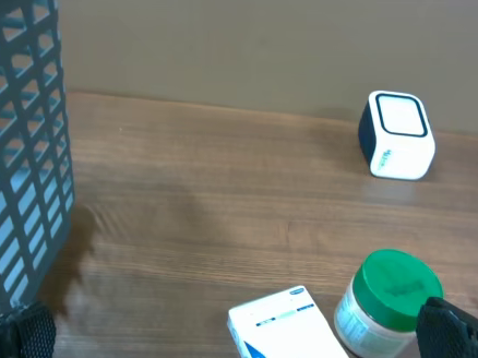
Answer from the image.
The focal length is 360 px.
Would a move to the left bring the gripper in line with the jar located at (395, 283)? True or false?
false
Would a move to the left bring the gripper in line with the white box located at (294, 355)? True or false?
false
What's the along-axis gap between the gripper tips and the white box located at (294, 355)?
In the gripper's forward direction, the gap from the tips to the white box located at (294, 355) measures 13.4 centimeters.
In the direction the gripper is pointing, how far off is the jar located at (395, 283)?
Looking down the gripper's axis, the fingertips are behind the jar located at (395, 283) by 15.5 centimeters.
